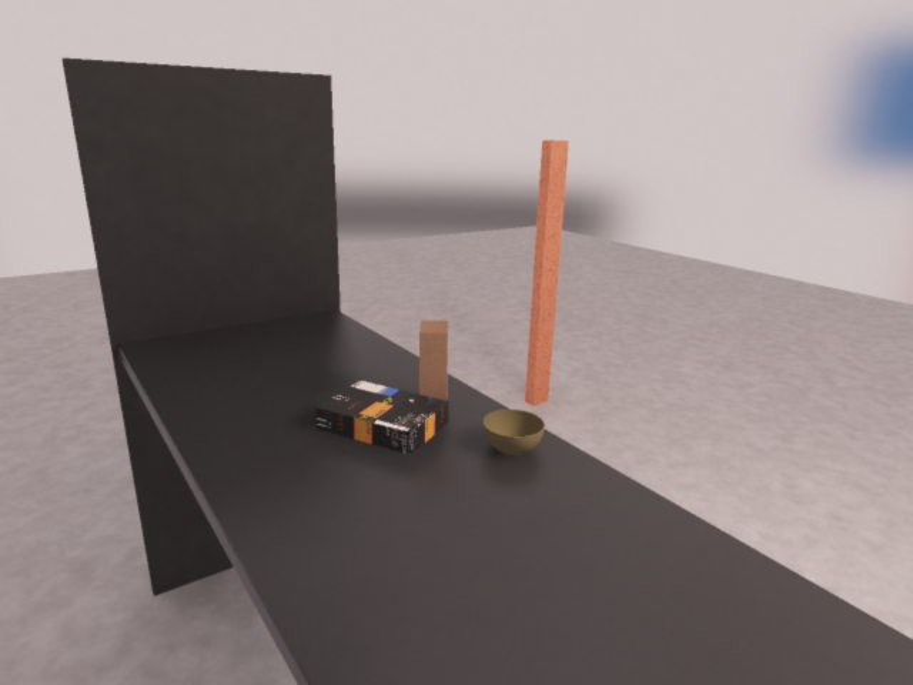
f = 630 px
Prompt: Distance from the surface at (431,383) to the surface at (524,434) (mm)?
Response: 173

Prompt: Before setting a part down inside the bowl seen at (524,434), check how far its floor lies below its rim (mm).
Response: 37

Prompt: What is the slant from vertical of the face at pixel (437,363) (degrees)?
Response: 0

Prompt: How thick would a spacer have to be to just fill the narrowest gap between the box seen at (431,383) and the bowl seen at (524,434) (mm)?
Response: 101

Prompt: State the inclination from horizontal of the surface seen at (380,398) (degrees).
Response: 0

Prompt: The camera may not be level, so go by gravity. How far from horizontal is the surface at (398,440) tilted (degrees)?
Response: 90

